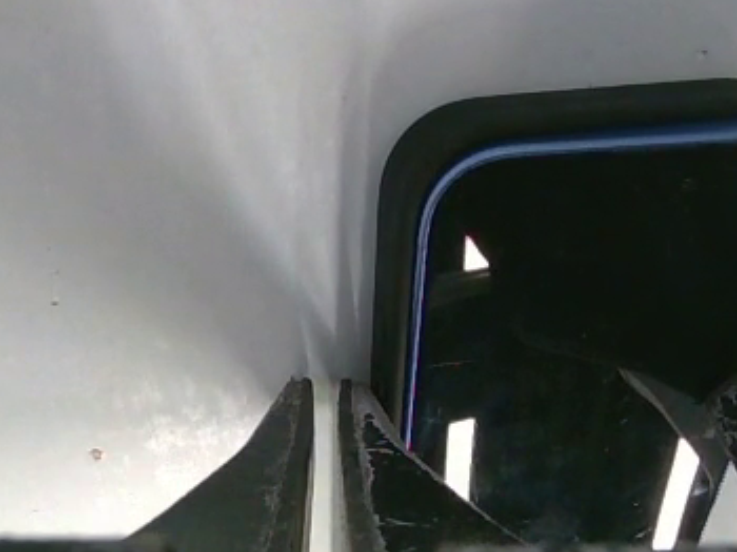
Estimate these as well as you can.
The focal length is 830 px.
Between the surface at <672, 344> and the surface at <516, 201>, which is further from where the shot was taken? the surface at <672, 344>
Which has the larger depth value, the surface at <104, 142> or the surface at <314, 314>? the surface at <314, 314>
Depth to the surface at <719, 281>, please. ~0.146m
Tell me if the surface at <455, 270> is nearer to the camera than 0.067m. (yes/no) no
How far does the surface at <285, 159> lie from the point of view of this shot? ~0.124m
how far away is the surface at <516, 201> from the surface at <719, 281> ~0.045m
